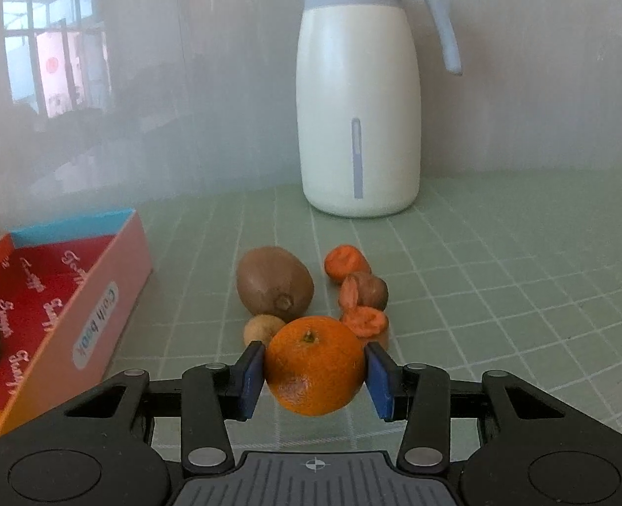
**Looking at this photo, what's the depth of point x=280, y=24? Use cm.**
38.0 centimeters

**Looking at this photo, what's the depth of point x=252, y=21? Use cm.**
37.5 centimeters

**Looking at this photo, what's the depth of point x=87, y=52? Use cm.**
37.0 centimeters

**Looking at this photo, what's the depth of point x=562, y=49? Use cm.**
38.3 centimeters

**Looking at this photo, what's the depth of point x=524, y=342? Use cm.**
20.2 centimeters

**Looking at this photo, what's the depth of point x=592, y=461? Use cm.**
4.6 centimeters

